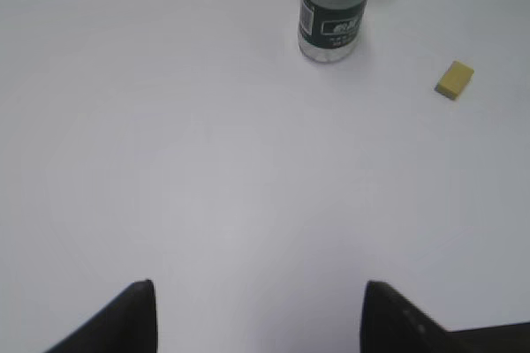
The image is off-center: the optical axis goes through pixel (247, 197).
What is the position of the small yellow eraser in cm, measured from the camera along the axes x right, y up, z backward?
[19.6, 11.0, -41.1]

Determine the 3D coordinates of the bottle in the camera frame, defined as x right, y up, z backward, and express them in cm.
[7.3, 15.0, -39.1]

